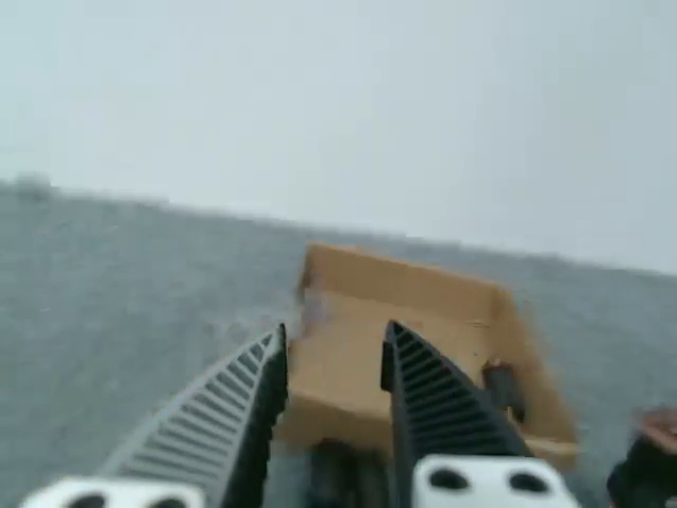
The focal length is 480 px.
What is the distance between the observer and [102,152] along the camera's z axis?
0.401 m

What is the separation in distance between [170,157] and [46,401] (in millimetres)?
236

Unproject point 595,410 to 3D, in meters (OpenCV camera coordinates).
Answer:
(0.159, 0.094, 0.295)

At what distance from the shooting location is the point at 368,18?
14.48 inches

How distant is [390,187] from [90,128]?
0.264 m

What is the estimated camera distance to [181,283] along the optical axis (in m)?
0.329

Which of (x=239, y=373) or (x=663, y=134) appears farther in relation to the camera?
(x=663, y=134)

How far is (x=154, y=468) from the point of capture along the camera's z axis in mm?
76

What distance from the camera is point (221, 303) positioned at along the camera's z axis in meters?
0.320

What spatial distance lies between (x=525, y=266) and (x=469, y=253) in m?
0.051

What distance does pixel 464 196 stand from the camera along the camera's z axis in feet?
1.551

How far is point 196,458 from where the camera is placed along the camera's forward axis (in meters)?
0.079

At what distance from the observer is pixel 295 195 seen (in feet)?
1.475

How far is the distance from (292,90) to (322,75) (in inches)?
1.06

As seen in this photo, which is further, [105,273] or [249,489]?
[105,273]

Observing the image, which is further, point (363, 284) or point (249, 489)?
point (363, 284)

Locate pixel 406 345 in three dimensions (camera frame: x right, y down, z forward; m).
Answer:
(0.017, 0.021, 0.113)

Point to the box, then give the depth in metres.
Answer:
[423,285], 0.345 metres
